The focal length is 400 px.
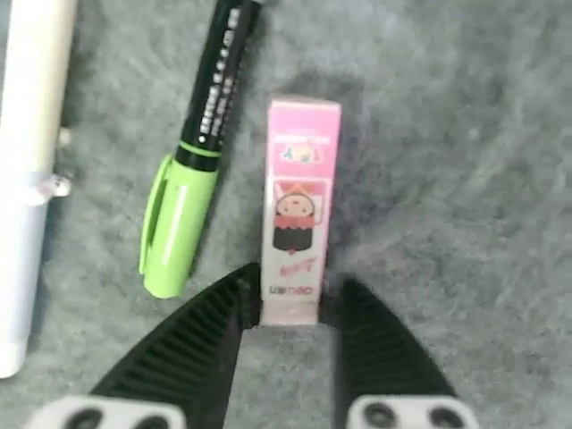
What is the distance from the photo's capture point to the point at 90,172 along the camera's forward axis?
0.114 meters

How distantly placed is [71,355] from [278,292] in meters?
0.078

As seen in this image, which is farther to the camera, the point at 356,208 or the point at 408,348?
the point at 356,208

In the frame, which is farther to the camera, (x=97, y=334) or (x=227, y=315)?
(x=97, y=334)

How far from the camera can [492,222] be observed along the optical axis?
0.118 metres

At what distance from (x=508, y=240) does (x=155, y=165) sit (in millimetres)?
105

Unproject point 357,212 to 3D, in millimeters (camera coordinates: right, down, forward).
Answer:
(18, -1, 118)

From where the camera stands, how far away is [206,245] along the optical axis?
0.398 feet

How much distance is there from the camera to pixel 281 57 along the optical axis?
0.340 feet

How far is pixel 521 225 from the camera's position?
0.389ft

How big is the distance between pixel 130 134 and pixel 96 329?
6.6cm

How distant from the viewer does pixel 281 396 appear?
14.1 cm

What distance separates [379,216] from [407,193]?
0.010 metres

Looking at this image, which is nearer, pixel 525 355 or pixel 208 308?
pixel 208 308

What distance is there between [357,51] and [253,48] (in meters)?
0.026

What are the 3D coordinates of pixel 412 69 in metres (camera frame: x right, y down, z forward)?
(0.030, -0.038, 0.104)

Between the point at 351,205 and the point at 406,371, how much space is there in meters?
0.048

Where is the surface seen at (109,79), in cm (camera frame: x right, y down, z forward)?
(-4.8, -3.5, 10.6)

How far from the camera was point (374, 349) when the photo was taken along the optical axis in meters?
0.095

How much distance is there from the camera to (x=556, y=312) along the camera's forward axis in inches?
5.05

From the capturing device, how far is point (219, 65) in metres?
0.099
